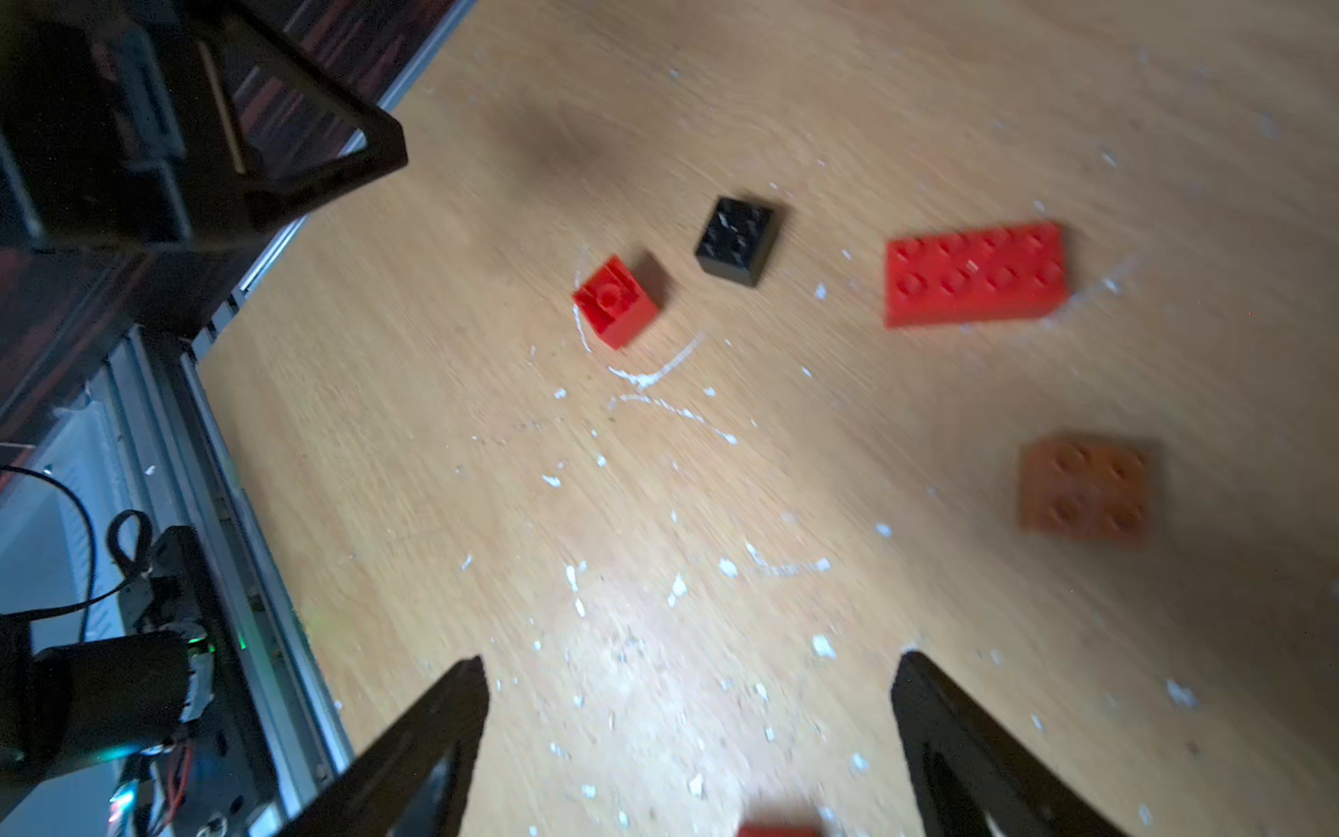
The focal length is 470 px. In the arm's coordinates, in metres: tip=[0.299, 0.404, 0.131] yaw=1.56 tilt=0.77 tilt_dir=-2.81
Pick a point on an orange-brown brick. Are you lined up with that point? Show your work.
Orange-brown brick: pixel (1085, 478)
Spot straight below the gripper: (766, 608)
Gap right in the image ≈ 0.116 m
Gap up in the image ≈ 0.046 m
Image right, in the arm's axes = (cos(yaw), sin(yaw)) = (cos(1.56), sin(1.56)) = (0.011, 1.000)
Image up, in the arm's axes = (-sin(yaw), cos(yaw)) = (-1.000, 0.011)
Move = gap right · image right + gap up · image up = 0.116 · (0.011, 1.000) + 0.046 · (-1.000, 0.011) = (-0.045, 0.117) m
Target = tip + move = (0.299, 0.404) + (-0.045, 0.117) = (0.254, 0.521) m
Length of the move = √((-0.045)² + 0.117²) = 0.125 m
Lined up (within 0.02 m)? 0.125 ≥ 0.02, so no
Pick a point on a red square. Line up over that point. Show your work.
Red square: pixel (611, 298)
Spot straight below the gripper: (766, 608)
Gap right in the image ≈ -0.071 m
Gap up in the image ≈ 0.140 m
Image right, in the arm's axes = (cos(yaw), sin(yaw)) = (cos(1.56), sin(1.56)) = (0.011, 1.000)
Image up, in the arm's axes = (-sin(yaw), cos(yaw)) = (-1.000, 0.011)
Move = gap right · image right + gap up · image up = -0.071 · (0.011, 1.000) + 0.140 · (-1.000, 0.011) = (-0.141, -0.069) m
Target = tip + move = (0.299, 0.404) + (-0.141, -0.069) = (0.158, 0.335) m
Length of the move = √((-0.141)² + (-0.069)²) = 0.157 m
Lined up before the move (within 0.02 m)? 0.157 ≥ 0.02, so no
